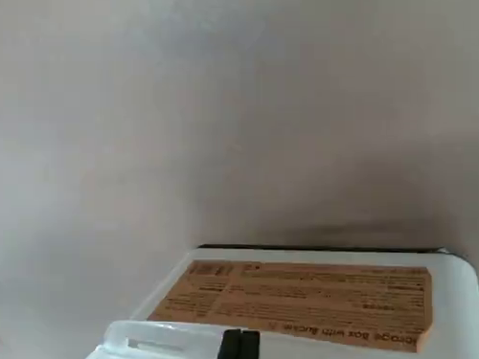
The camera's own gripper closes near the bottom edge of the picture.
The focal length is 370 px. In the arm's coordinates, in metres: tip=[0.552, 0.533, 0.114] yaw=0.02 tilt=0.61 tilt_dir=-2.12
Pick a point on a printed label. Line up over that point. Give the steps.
Printed label: at (310, 301)
Spot straight below the gripper: (309, 211)
Error right in the picture: about 0.018 m
Error up in the picture: about -0.018 m
Picture right, in the arm's axes = (cos(yaw), sin(yaw)) = (cos(0.02), sin(0.02)) = (1.000, 0.020)
Picture up, in the arm's axes = (-sin(yaw), cos(yaw)) = (-0.020, 1.000)
Move = error right * picture right + error up * picture up = 0.018 * (1.000, 0.020) + (-0.018) * (-0.020, 1.000) = (0.018, -0.018) m
Target = tip + move = (0.552, 0.533) + (0.018, -0.018) = (0.570, 0.515) m
Distance to move = sqrt(0.018^2 + (-0.018)^2) = 0.025 m
Already lined up (within 0.02 m)? 0.025 >= 0.02, so no
